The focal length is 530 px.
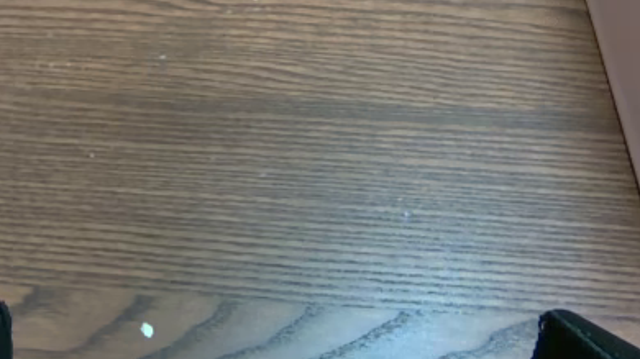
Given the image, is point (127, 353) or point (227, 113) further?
point (227, 113)

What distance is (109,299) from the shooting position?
0.190 meters

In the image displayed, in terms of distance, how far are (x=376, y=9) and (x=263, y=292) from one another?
0.153 metres

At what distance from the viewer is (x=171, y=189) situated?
21.1 centimetres

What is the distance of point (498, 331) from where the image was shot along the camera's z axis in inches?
7.71

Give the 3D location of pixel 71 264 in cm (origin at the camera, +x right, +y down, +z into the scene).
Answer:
(-9.3, 3.2, 19.5)

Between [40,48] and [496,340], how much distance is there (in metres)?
0.232

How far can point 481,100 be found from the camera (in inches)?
9.56

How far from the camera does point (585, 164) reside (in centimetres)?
23.1

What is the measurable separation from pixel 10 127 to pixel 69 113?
0.025 meters

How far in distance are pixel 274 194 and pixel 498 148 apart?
0.097 meters

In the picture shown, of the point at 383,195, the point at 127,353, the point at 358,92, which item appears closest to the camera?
the point at 127,353

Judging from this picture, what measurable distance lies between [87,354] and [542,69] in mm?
227

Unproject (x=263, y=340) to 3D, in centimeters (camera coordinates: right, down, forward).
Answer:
(-2.0, 5.5, 18.8)

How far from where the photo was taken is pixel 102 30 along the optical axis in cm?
24.8

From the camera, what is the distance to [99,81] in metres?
0.233

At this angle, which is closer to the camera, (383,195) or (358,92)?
(383,195)

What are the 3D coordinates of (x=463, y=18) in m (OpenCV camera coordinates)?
(0.071, -0.080, 0.266)

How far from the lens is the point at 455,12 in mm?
268

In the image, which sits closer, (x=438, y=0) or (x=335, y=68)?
(x=335, y=68)

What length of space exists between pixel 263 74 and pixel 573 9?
0.163 metres

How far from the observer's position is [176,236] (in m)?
0.202

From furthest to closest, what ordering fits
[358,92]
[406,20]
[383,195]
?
[406,20], [358,92], [383,195]
